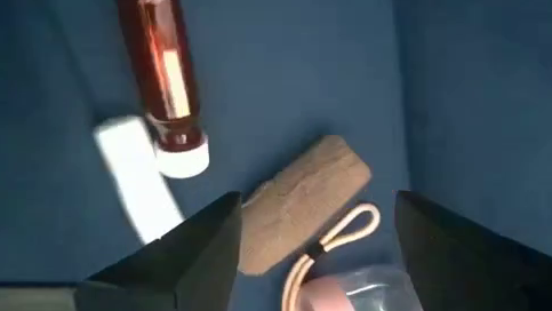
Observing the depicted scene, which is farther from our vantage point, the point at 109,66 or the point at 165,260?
the point at 109,66

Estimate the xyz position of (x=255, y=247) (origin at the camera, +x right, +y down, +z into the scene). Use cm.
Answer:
(-1.3, 5.9, 24.0)

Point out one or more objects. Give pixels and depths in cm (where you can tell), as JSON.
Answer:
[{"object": "white cap", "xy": [183, 159], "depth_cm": 21.1}, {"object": "white tube", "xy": [135, 178], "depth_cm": 21.1}, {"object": "pink roll", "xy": [357, 300]}]

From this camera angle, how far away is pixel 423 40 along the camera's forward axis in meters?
0.22

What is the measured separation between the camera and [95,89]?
0.702 ft

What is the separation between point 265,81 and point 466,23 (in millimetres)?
116

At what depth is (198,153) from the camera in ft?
0.70

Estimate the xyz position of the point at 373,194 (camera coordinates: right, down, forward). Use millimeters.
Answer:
(71, 29, 272)

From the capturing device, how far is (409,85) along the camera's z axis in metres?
0.24

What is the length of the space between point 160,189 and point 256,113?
74 millimetres

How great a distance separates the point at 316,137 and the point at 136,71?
12.0 centimetres

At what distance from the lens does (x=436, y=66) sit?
21.3cm

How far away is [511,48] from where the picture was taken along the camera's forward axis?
164 millimetres

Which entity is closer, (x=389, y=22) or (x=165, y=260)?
(x=165, y=260)

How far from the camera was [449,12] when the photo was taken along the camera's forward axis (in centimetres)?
19.1

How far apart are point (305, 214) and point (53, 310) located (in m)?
0.21

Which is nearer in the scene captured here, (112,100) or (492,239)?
(492,239)

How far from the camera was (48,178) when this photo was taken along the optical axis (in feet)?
0.74
